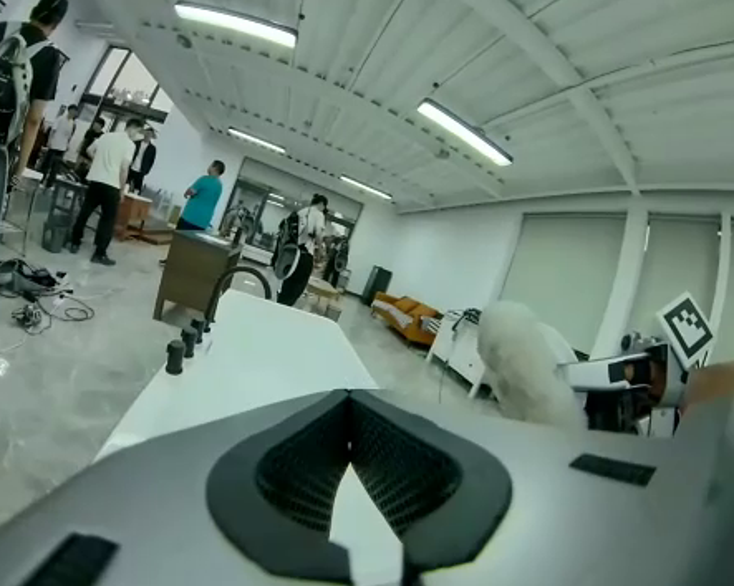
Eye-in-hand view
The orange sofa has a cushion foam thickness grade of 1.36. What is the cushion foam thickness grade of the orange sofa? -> 1.36
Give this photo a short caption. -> Wide-angle view of a busy workshop
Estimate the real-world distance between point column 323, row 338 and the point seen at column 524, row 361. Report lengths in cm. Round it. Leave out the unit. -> 118
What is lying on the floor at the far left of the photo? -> A tangle of cables and dark equipment
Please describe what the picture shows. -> A tilted, wide-angle view from a gripper shows a bright room with several people standing around, wooden furniture, an orange sofa by the far wall and strip lights on a white ceiling.
